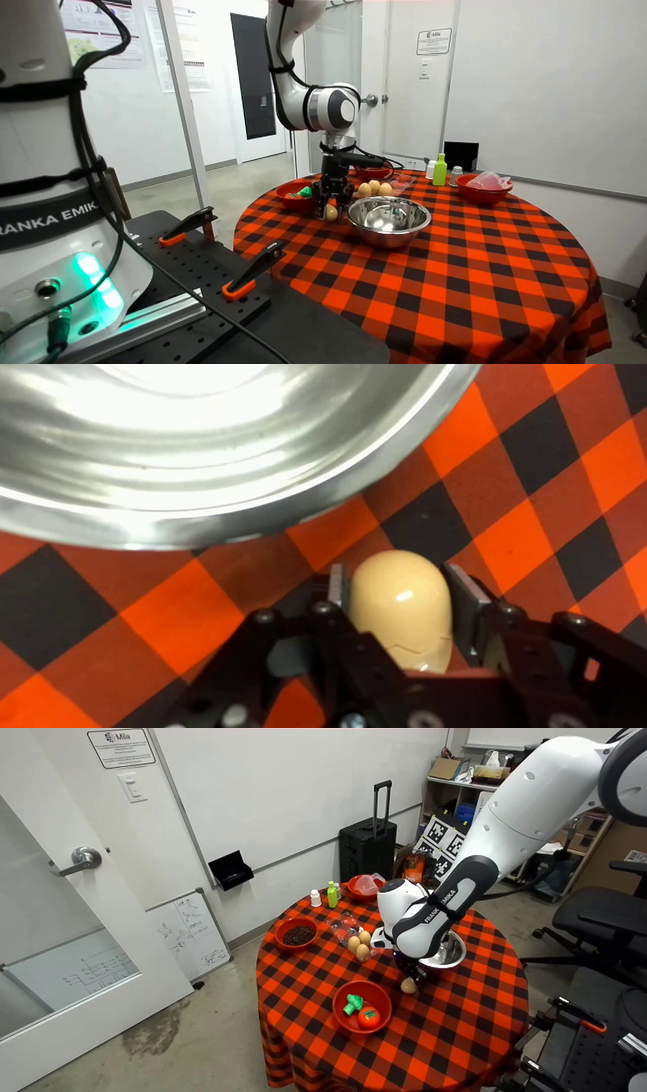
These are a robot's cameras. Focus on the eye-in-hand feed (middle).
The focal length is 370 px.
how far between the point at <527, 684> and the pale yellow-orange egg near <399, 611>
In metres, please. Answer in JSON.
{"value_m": 0.064}
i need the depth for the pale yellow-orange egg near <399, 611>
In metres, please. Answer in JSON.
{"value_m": 0.146}
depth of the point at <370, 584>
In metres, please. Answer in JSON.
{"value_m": 0.154}
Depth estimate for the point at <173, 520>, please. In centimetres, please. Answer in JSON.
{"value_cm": 8.9}
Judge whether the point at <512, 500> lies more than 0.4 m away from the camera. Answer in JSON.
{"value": false}
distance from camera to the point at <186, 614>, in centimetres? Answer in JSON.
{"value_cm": 17.0}
